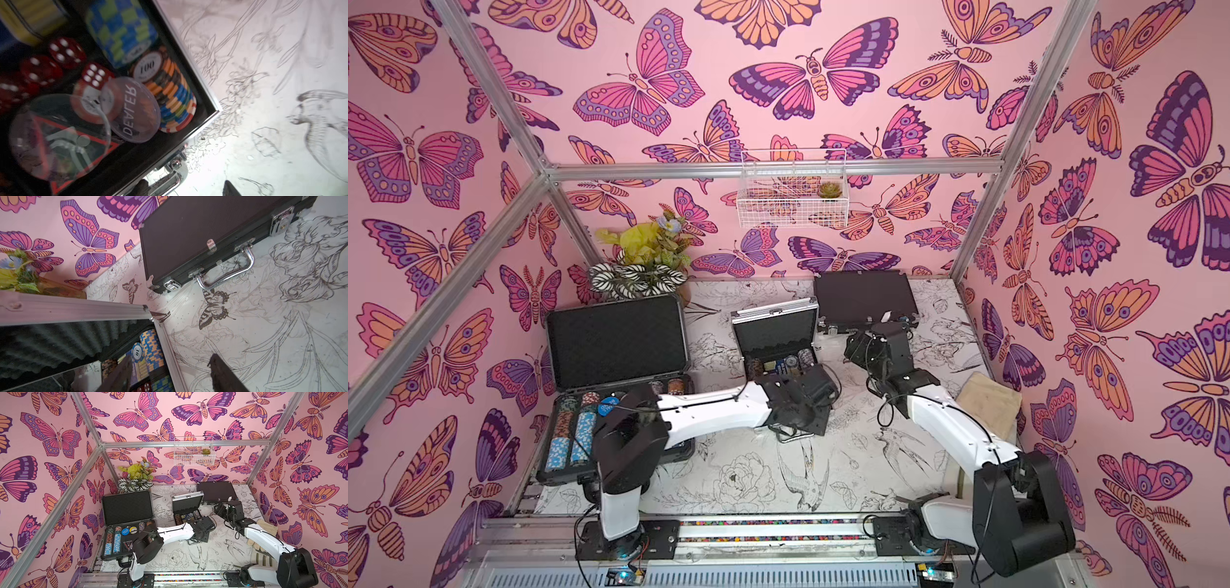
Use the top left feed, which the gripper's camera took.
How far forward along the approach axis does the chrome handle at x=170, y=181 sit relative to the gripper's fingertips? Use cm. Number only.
3.4
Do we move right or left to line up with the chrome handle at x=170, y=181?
left
